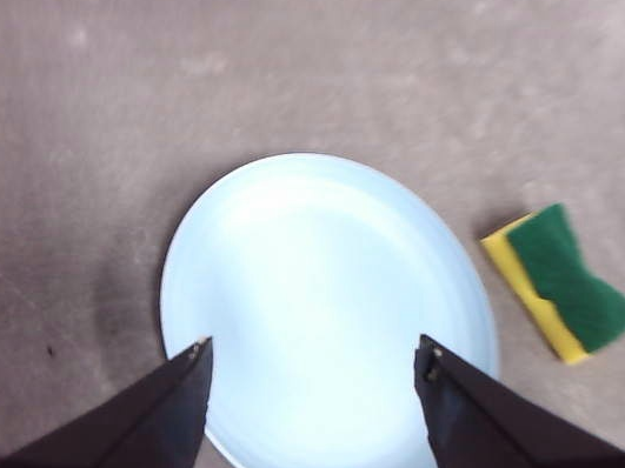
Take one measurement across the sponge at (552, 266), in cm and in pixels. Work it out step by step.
True span ≈ 10.2 cm
Endpoints: (520, 219), (606, 344)
Span in pixels = √((606 - 520)² + (344 - 219)²) = 152 px
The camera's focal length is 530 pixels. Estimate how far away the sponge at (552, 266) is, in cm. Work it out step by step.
Depth = focal length × true span / span in pixels = 530 × 10.2 / 152 = 35.6 cm
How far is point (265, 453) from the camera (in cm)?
26.1
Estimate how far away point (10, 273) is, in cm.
26.1
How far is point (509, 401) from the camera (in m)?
0.095
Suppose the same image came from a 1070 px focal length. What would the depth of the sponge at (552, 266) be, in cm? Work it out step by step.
Depth = focal length × true span / span in pixels = 1070 × 10.2 / 152 = 71.8 cm
